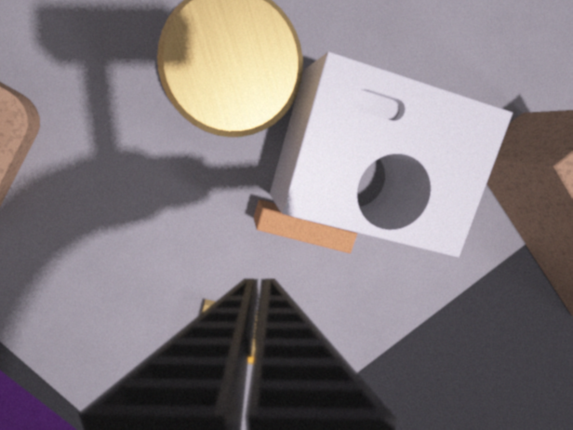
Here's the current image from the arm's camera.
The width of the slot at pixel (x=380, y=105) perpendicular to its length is 12 millimeters.
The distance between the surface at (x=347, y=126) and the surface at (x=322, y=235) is 77 millimeters.
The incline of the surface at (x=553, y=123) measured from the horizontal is 90°.
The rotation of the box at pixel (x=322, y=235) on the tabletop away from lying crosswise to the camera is 17°.
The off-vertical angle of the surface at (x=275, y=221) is 90°.
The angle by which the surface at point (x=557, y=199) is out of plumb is 0°.
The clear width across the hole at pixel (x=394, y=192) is 44 millimeters.
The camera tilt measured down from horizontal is 74°.
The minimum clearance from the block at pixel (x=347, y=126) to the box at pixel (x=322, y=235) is 5 millimeters.
